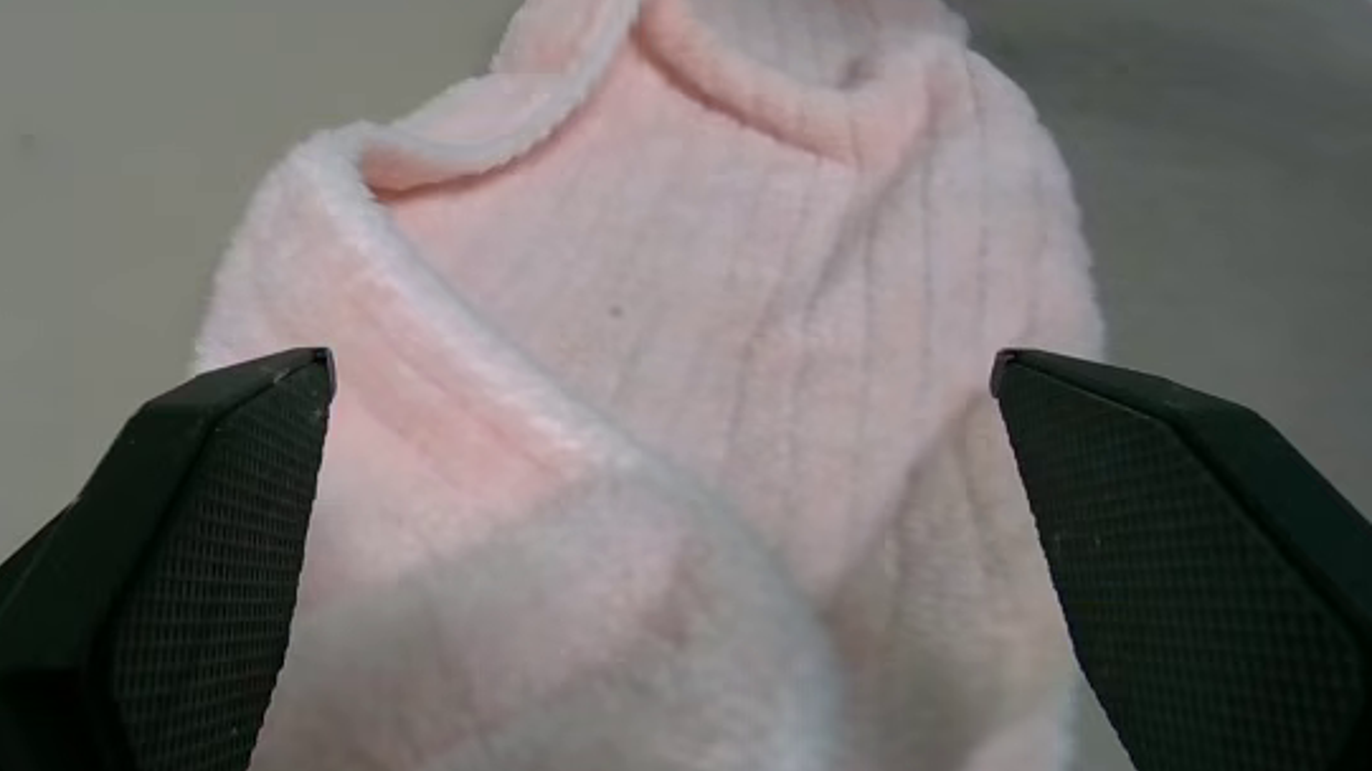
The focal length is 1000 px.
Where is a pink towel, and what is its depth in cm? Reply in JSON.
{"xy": [680, 615], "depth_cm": 10.8}
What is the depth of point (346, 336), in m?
0.149
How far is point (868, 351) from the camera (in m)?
0.178
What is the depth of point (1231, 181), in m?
0.274
